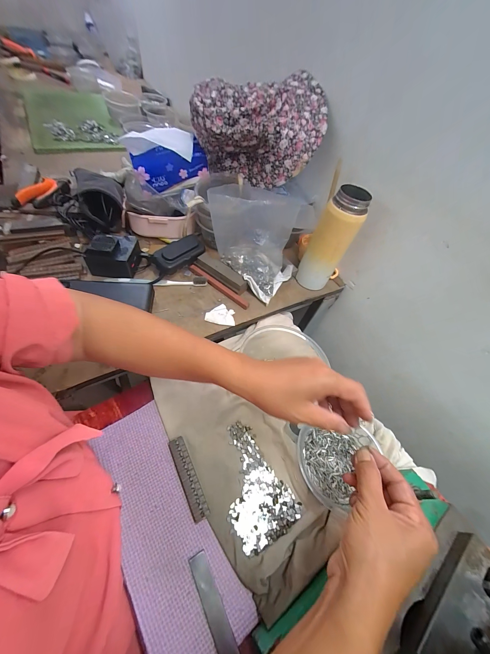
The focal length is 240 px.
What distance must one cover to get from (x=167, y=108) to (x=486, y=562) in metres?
1.385

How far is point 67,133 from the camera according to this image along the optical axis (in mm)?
749

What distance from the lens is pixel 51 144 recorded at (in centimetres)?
69.7

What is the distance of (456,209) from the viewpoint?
1.148ft

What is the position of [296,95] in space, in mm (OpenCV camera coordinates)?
(94, -422, 432)

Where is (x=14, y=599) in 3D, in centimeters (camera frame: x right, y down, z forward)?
(-15.2, 18.0, 15.7)

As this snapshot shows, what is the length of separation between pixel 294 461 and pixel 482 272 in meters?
0.391

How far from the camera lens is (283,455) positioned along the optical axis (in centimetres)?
34.3

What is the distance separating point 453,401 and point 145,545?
1.718 feet

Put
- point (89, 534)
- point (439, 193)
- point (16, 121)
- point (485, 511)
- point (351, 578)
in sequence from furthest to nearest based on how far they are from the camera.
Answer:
point (16, 121), point (485, 511), point (439, 193), point (89, 534), point (351, 578)

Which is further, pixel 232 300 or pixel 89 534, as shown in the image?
pixel 232 300

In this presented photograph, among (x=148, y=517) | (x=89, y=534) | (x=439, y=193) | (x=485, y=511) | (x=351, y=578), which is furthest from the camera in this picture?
(x=485, y=511)

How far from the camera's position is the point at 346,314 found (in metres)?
0.573

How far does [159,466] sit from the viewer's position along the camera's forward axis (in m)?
0.316

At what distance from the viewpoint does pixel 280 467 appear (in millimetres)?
332

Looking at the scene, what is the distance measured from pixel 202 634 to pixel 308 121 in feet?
2.361

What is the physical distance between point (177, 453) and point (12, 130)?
3.696ft

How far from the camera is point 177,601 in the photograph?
249 mm

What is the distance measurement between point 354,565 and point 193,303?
39.3 centimetres

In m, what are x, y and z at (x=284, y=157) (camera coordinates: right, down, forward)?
(0.074, -0.318, 0.444)

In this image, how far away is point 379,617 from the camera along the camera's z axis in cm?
16.6

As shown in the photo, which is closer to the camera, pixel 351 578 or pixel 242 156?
pixel 351 578

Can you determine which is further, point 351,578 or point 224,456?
point 224,456
